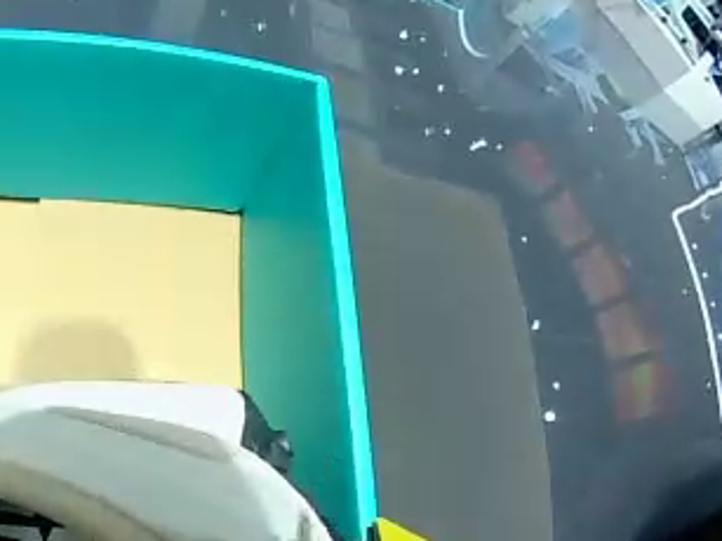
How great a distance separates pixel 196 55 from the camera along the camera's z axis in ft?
0.722

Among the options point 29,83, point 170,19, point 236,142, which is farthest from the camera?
point 170,19

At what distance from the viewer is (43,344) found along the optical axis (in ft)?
0.819

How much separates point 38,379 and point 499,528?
1.184ft

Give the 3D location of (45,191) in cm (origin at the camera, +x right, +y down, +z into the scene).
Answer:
(-20.2, -5.9, 27.6)

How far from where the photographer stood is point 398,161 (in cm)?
47.7

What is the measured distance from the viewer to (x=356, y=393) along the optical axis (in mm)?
186

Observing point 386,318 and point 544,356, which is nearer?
point 386,318

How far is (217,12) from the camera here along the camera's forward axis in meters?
0.452

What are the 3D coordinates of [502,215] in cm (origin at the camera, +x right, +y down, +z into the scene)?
(15.2, -6.3, 52.6)

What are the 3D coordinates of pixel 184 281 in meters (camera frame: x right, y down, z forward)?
(-0.114, 0.005, 0.311)

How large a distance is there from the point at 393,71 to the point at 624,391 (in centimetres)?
46.0

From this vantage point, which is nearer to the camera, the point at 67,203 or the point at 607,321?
the point at 67,203

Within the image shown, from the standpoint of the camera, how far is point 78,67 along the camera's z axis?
204 mm

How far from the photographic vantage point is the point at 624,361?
551mm

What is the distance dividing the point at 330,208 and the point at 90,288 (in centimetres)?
16.8

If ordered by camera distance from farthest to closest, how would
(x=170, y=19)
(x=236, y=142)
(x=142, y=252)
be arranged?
(x=170, y=19) > (x=142, y=252) > (x=236, y=142)

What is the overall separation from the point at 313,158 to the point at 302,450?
13.8cm

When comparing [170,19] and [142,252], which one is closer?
[142,252]

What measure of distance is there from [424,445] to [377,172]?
0.800ft

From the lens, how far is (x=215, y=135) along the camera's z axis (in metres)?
0.273

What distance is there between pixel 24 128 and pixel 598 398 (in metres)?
0.569

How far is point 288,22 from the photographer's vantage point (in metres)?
0.495
